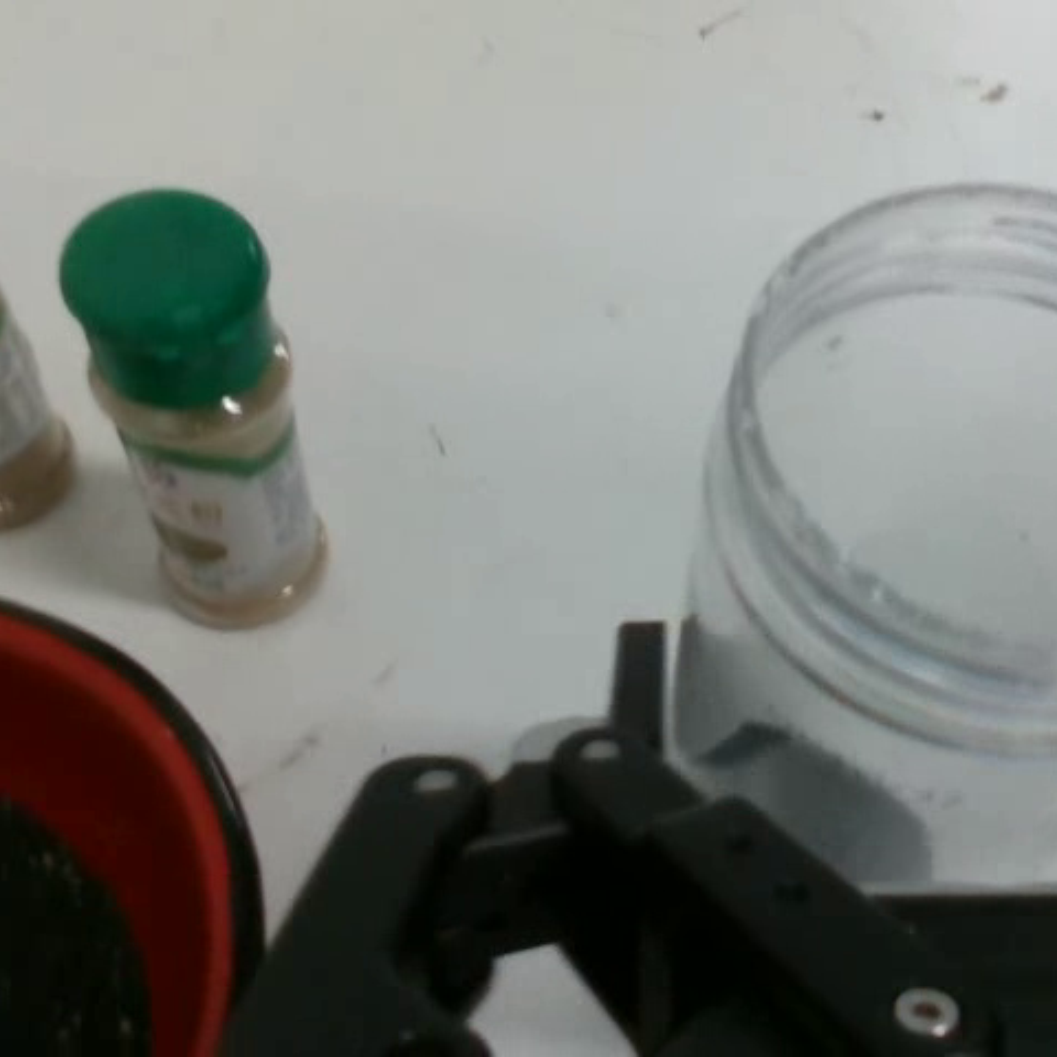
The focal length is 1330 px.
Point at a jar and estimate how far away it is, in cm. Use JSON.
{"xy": [164, 269], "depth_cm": 24.3}
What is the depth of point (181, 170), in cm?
40.7
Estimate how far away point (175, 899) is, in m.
0.237
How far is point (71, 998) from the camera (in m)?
0.255
